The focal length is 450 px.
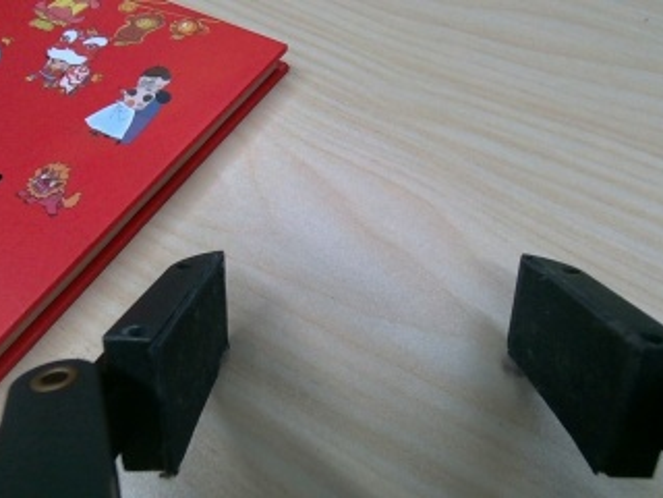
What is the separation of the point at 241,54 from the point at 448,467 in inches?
5.02

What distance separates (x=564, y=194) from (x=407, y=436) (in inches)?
3.22

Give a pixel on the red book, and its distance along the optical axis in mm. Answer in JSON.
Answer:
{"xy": [11, 146], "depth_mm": 120}

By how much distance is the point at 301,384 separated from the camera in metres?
0.100

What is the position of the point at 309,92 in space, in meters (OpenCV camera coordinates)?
(-0.007, -0.052, 0.149)

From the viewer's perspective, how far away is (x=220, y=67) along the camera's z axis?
13.8 cm

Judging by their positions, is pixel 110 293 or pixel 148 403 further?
pixel 110 293

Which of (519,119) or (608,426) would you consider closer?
(608,426)

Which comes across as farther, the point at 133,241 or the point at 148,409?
the point at 133,241

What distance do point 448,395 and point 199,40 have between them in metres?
0.128

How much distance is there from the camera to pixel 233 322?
10.7 centimetres

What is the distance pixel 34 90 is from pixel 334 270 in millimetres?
105

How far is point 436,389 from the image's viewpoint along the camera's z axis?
0.327ft

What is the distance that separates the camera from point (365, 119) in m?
0.143

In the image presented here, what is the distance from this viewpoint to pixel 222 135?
13.6cm

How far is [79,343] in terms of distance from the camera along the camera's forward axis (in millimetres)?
103

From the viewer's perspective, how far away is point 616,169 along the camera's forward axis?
13.3 cm

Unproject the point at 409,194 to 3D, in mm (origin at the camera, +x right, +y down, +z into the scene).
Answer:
(22, -15, 127)
